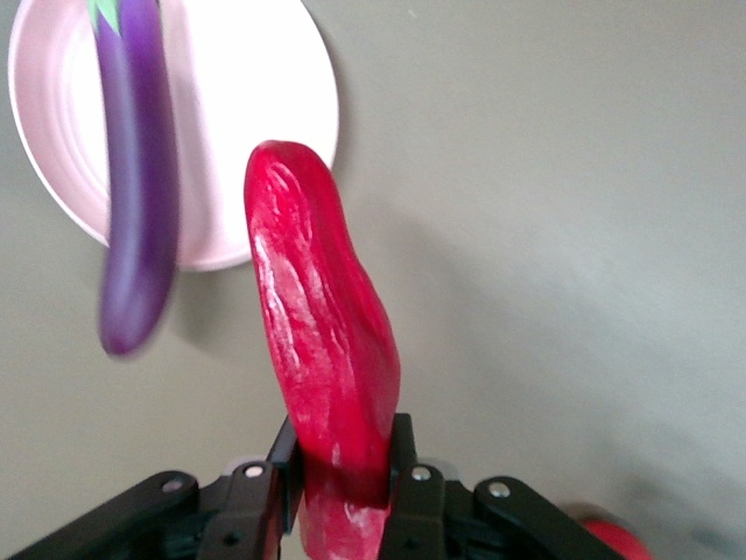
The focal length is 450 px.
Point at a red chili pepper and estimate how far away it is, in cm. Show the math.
Pixel: (330, 337)
Opposite edges: (272, 358), (392, 337)
Apparent size = √((392 − 272)² + (358 − 337)²) = 122 px
Physical size ≈ 3.4 cm
Depth = focal length × physical size / apparent size = 450 × 3.4 / 122 = 12.5 cm
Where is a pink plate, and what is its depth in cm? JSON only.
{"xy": [250, 67], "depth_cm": 28.2}
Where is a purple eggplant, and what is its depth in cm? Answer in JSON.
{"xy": [141, 137], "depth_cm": 25.1}
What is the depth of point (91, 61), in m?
0.28
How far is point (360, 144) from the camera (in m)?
0.30
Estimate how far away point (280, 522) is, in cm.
11.9
